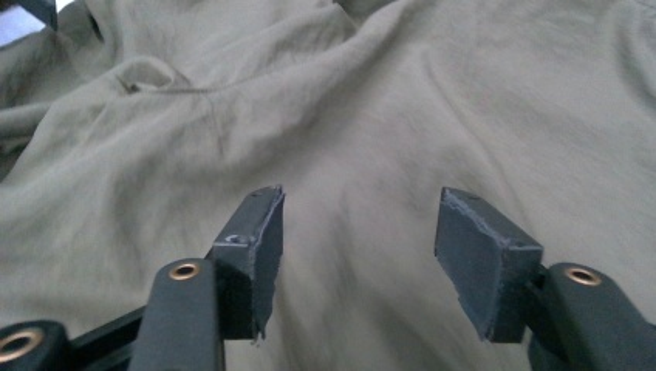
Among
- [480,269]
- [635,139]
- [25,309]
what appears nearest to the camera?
[480,269]

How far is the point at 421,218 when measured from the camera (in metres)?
0.159

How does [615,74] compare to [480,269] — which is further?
[615,74]

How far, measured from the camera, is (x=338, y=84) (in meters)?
0.196

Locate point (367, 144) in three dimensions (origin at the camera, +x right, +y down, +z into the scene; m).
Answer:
(0.022, -0.022, 0.184)

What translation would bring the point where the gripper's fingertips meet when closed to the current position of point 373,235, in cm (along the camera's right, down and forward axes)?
(1.3, 1.7, 4.5)

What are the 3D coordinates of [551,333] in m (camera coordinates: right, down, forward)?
(0.042, 0.028, 0.063)

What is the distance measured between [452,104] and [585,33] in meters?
0.111

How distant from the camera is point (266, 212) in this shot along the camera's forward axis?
0.279ft

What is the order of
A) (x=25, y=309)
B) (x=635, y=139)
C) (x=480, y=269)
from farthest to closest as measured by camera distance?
(x=635, y=139) → (x=25, y=309) → (x=480, y=269)

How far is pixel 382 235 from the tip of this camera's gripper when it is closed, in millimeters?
50

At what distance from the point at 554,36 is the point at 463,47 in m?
0.061

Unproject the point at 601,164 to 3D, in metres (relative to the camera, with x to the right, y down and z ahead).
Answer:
(0.136, -0.010, 0.166)

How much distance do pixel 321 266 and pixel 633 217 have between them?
0.143 metres

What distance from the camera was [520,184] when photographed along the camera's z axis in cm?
16.4

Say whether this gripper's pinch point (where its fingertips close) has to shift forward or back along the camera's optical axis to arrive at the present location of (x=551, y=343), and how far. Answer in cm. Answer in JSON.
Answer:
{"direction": "back", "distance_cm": 4.9}

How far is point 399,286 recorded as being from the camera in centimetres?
14.4

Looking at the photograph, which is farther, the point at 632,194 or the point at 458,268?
the point at 632,194

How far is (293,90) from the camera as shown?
19.0 cm

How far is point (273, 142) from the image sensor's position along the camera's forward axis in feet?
0.603

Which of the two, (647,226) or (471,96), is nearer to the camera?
(647,226)

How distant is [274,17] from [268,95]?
0.313ft

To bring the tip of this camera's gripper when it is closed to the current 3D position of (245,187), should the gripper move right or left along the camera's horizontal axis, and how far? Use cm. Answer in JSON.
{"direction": "left", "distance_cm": 5.2}

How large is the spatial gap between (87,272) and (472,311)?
0.162 meters

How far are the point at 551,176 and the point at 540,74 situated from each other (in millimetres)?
74

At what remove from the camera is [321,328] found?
138mm

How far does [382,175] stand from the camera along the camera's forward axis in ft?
0.568
